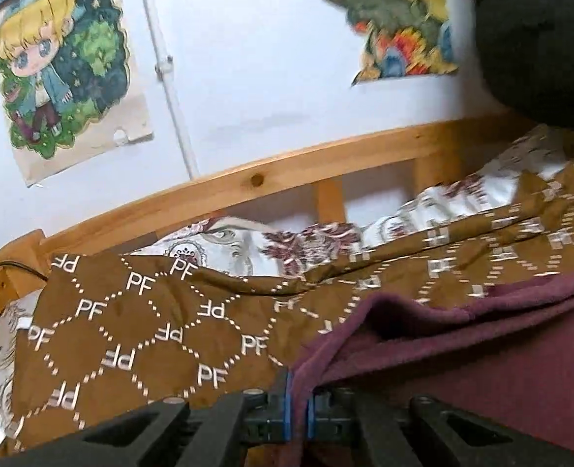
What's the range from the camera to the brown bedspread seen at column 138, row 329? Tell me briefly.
14.7 inches from the camera.
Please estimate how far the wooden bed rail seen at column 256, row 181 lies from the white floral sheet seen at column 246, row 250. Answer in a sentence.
I'd say 4.4 inches.
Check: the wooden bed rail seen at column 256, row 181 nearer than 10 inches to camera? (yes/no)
No.
